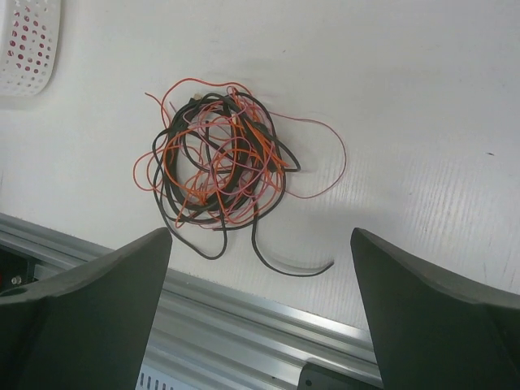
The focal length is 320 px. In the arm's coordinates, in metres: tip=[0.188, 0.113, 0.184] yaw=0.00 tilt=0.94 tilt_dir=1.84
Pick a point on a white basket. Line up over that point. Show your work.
White basket: pixel (29, 28)
Where the gripper would land: (321, 217)
Error right in the image ≈ -0.342 m
Error up in the image ≈ 0.227 m
Image right, in the arm's axes = (cos(yaw), sin(yaw)) = (cos(0.00), sin(0.00)) = (1.000, 0.000)
Image up, in the arm's axes = (-sin(yaw), cos(yaw)) = (0.000, 1.000)
Move = error right × image right + error up × image up = -0.342 × (1.000, 0.000) + 0.227 × (0.000, 1.000) = (-0.342, 0.227) m
Target = tip + move = (0.188, 0.113) + (-0.342, 0.227) = (-0.154, 0.340) m
Distance to move = √((-0.342)² + 0.227²) = 0.410 m
Lined up already (within 0.02 m)? 0.410 ≥ 0.02, so no
